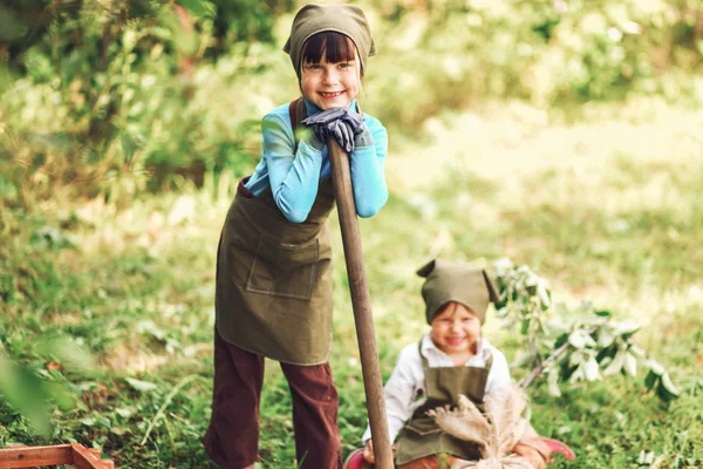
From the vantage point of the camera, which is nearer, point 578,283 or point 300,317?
point 300,317

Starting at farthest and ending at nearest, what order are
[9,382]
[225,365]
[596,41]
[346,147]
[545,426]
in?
[596,41]
[545,426]
[225,365]
[346,147]
[9,382]

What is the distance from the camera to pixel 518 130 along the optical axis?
24.0 ft

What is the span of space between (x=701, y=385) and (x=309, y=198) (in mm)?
2024

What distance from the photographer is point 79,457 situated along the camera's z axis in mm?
2332

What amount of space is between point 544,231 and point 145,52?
2.66 m

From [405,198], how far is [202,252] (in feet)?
5.60

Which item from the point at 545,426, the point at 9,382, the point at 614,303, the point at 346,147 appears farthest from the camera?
the point at 614,303

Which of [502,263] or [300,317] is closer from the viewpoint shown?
[300,317]

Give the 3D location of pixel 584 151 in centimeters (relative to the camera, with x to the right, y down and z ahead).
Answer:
(185, -66, 660)

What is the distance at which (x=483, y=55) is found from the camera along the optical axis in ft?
25.1

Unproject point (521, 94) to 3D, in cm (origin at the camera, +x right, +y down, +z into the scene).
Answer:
(162, -133, 787)

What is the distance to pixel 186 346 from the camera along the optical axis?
368 centimetres

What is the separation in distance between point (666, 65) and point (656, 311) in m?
4.50

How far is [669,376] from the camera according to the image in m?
3.48

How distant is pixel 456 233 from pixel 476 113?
2656mm

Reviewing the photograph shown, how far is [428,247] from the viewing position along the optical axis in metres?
5.11

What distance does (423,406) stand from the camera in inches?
115

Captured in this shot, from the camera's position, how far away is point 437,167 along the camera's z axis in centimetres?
648

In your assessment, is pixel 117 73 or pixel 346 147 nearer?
pixel 346 147

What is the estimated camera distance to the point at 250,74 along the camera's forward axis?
16.9 ft

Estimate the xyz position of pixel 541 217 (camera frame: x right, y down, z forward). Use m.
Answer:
(1.25, -0.11, 5.45)

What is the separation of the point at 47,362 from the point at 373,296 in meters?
1.78
